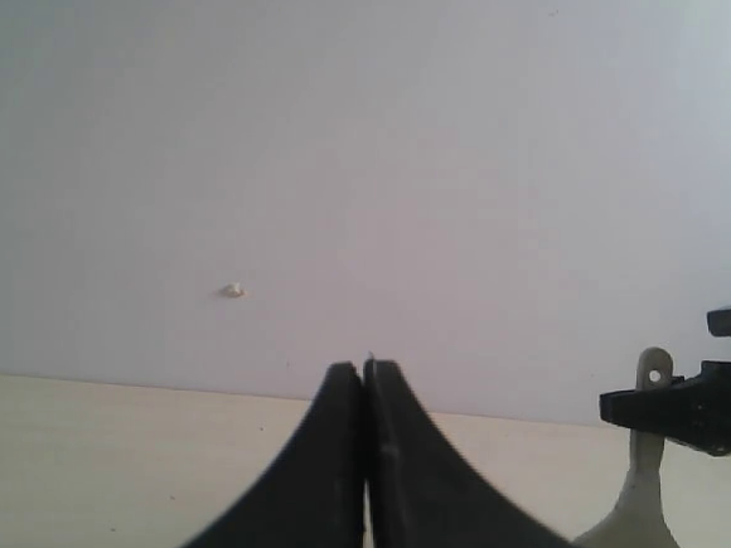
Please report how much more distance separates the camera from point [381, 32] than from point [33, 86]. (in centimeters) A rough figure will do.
9
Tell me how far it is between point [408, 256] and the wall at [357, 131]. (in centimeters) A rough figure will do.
17
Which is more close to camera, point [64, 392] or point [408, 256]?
point [64, 392]
